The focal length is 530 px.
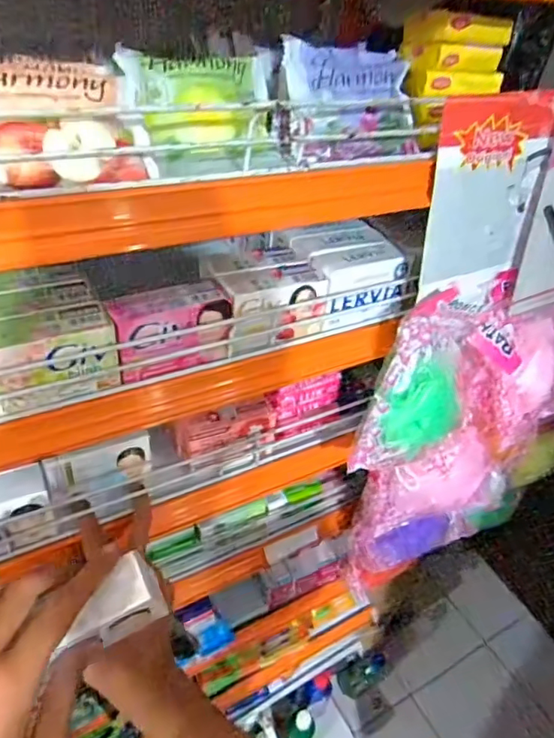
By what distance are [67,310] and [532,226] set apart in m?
0.414

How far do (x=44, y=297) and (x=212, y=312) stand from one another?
0.400ft

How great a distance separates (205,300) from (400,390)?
20.2 cm

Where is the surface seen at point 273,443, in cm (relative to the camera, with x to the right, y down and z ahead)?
(-0.4, 7.9, 55.6)

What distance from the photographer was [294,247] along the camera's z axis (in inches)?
19.16

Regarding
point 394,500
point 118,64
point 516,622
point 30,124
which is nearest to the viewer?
point 30,124

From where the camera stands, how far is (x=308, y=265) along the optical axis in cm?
45.9

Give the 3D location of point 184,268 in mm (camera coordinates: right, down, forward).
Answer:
(-77, -84, 439)

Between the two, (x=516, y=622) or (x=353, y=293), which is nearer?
(x=353, y=293)

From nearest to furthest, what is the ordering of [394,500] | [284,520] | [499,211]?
[499,211], [394,500], [284,520]

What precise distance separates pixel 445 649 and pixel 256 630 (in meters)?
0.849

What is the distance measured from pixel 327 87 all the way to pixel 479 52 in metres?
0.158

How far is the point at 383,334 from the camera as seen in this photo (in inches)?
19.98

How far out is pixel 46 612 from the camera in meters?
0.291

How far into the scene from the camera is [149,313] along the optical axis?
385 millimetres

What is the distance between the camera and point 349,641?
110.4cm

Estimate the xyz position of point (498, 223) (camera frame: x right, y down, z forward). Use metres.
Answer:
(0.199, -0.130, 0.473)

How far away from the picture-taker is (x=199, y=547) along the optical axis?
60.8 cm

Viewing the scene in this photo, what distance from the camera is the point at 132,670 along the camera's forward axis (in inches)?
16.02

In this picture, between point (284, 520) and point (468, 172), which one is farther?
point (284, 520)

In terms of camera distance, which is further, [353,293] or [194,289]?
[353,293]

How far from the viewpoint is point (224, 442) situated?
0.519 m

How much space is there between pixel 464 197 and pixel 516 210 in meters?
0.075
